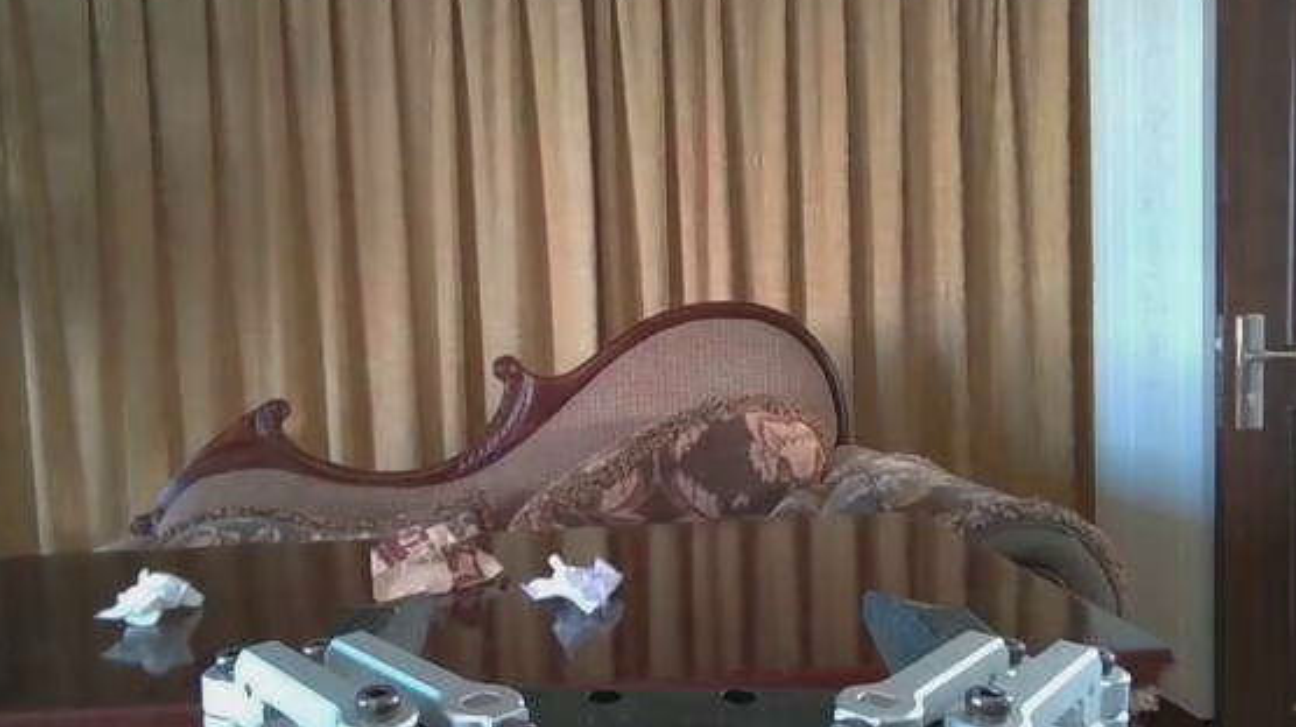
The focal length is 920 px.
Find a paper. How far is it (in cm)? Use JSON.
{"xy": [157, 593], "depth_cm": 73.7}
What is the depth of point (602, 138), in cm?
271.7
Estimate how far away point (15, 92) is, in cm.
260.1
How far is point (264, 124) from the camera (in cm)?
265.3
